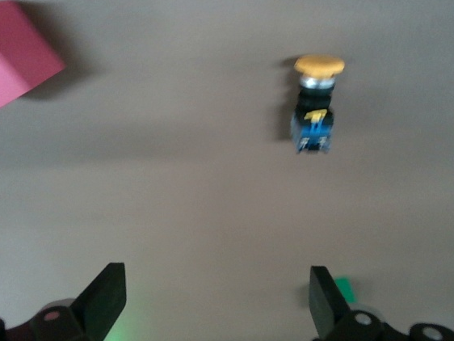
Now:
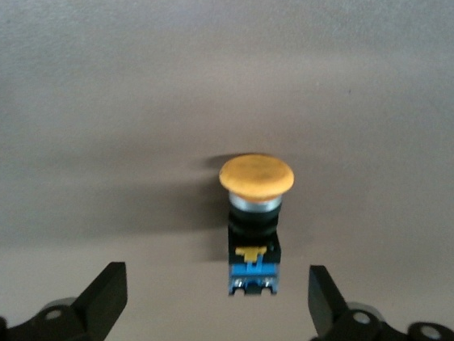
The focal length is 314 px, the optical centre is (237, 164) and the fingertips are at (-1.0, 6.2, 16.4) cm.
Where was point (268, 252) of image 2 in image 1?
[327, 115]
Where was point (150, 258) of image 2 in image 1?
[236, 138]
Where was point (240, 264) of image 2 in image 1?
[307, 126]
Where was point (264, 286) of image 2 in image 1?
[321, 145]
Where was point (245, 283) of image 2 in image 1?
[308, 143]
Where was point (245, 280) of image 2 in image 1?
[309, 141]
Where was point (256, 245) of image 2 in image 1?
[318, 111]
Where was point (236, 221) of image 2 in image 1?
[303, 96]
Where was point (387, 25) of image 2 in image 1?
out of view
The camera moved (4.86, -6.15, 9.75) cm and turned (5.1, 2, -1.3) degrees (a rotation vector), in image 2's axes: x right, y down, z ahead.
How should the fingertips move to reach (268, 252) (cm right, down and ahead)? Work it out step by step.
In image 1: (327, 115)
Lens distortion: small
Corrected for the turn = (327, 115) rotated by (-5.1, -2, 1.3) degrees = (315, 146)
Shift in y = 146 - 252 = -106 px
Pixels from centre = 146 - 164 = -18 px
Depth = (focal length × move down - pixels from centre × move ahead) / shift = (314 × (-6.15) - (-18) × 9.75) / (-106) = (-1931.1 - (-175.5)) / (-106) = -1755.6 / (-106) = 16.6 cm
Right of the camera = (x - centre x) × depth / focal length = (268 - 237) × 16.6 / 314 = 1.6 cm
Down from the camera = (y - centre y) × depth / focal length = (252 - 164) × 16.6 / 314 = 4.7 cm
Offset = (right, down, depth) - fingertips = (1.6, 4.7, 16.6) - (-1.0, 6.2, 16.4) = (2.6, -1.5, 0.2) cm
Is that point where the fingertips would close? maybe
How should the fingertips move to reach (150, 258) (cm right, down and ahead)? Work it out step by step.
In image 1: (236, 138)
Lens distortion: small
Corrected for the turn = (236, 138) rotated by (-5.1, -2, 1.3) degrees = (225, 166)
Shift in y = 166 - 258 = -92 px
Pixels from centre = 166 - 164 = 2 px
Depth = (focal length × move down - pixels from centre × move ahead) / shift = (314 × (-6.15) - 2 × 9.75) / (-92) = (-1931.1 - 19.5) / (-92) = -1950.6 / (-92) = 21.2 cm
Right of the camera = (x - centre x) × depth / focal length = (150 - 237) × 21.2 / 314 = -5.9 cm
Down from the camera = (y - centre y) × depth / focal length = (258 - 164) × 21.2 / 314 = 6.3 cm
Offset = (right, down, depth) - fingertips = (-5.9, 6.3, 21.2) - (-1.0, 6.2, 16.4) = (-4.9, 0.1, 4.8) cm
Is that point where the fingertips would close? no
